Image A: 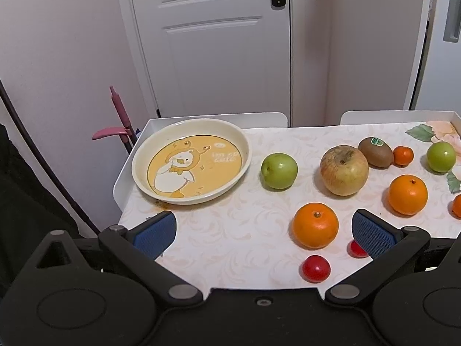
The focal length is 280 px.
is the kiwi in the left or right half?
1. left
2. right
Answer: 2
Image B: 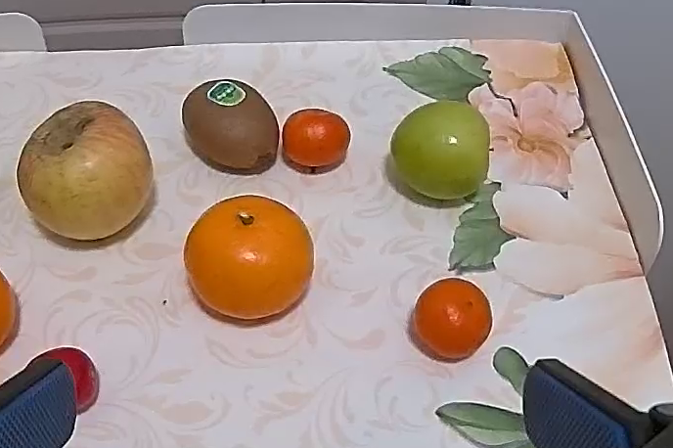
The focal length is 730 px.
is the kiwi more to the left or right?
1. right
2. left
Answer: 2
